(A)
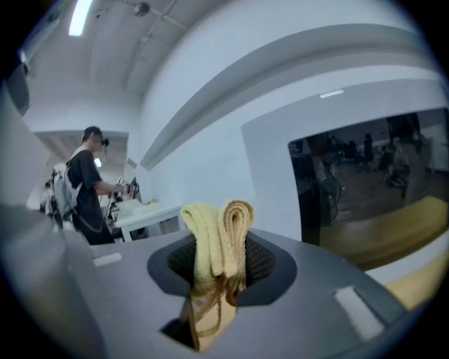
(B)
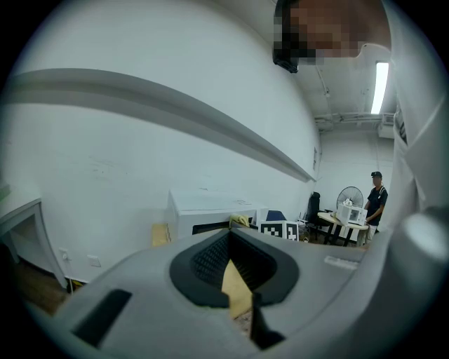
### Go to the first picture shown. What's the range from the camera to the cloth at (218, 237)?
The cloth at (218, 237) has a depth from the camera of 3 in.

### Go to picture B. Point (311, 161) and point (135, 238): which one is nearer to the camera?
Between point (311, 161) and point (135, 238), the one closer to the camera is point (135, 238).

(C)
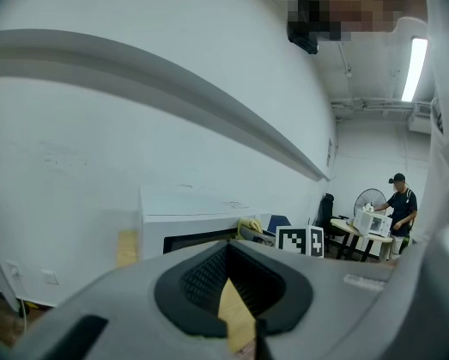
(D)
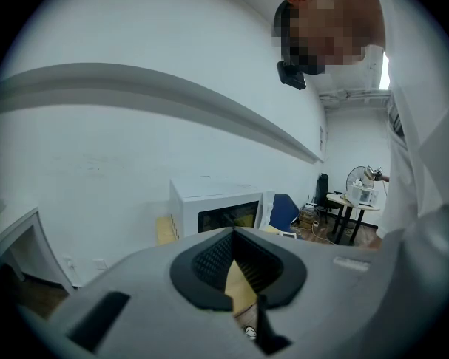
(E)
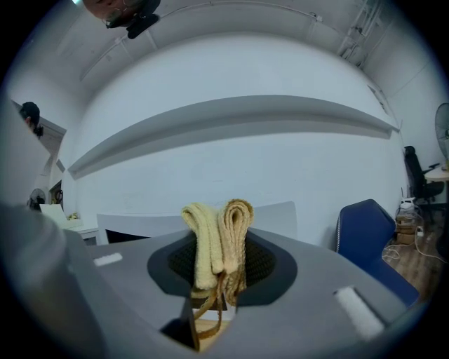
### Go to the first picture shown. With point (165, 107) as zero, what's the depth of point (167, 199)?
The range offset of point (167, 199) beyond point (165, 107) is 18 in.

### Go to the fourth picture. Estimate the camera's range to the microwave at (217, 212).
Measured from the camera, the microwave at (217, 212) is 14 in away.

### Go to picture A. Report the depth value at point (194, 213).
From the look of it, point (194, 213) is 3 in from the camera.

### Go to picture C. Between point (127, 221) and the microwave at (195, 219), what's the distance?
The real-world distance between point (127, 221) and the microwave at (195, 219) is approximately 19 in.

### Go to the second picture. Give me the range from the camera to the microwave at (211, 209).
The microwave at (211, 209) sits 14 in from the camera.

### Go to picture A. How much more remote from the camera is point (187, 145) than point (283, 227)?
Compared with point (283, 227), point (187, 145) is farther from the lens by 31 in.

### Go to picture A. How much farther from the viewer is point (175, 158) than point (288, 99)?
The difference in camera distance, point (175, 158) minus point (288, 99), is 25 in.

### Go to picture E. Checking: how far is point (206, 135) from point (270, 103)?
The straight-line distance between point (206, 135) and point (270, 103) is 17 in.

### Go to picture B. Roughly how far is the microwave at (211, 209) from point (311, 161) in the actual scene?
Straight-line distance, the microwave at (211, 209) to point (311, 161): 99 in.

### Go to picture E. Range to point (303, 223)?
The z-distance from the camera to point (303, 223) is 19 in.

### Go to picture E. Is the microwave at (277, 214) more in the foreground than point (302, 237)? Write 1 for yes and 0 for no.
1

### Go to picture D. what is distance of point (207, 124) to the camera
Relative to the camera, point (207, 124) sits at a depth of 27 in.

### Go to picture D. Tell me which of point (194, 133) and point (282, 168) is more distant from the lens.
Of point (194, 133) and point (282, 168), the more remote from the camera is point (282, 168).

